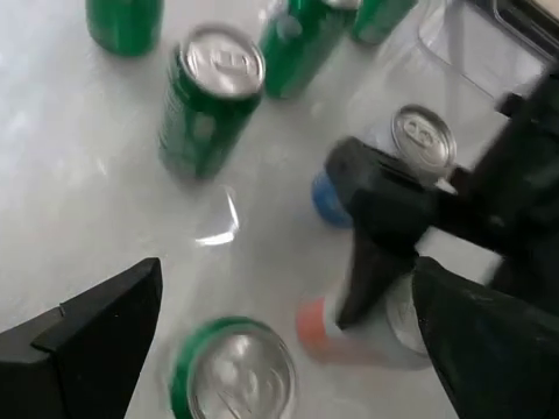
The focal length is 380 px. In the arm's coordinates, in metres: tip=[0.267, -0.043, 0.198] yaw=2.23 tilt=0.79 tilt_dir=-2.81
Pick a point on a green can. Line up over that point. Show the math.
Green can: at (234, 371)
Spot straight below the gripper: (217, 317)
Offset right in the picture ≈ 0.009 m
Offset up in the picture ≈ -0.026 m
Picture right, in the arm's axes = (cos(yaw), sin(yaw)) = (cos(2.23), sin(2.23)) = (-0.612, 0.790)
Picture up, in the arm's axes = (-sin(yaw), cos(yaw)) = (-0.790, -0.612)
Move = offset right × picture right + offset up × picture up = 0.009 × (-0.612, 0.790) + (-0.026) × (-0.790, -0.612) = (0.015, 0.023) m
Target = tip + move = (0.267, -0.043) + (0.015, 0.023) = (0.282, -0.020) m
Length of the move = √(0.015² + 0.023²) = 0.027 m
Lined up before moving (within 0.02 m)? 0.027 ≥ 0.02, so no
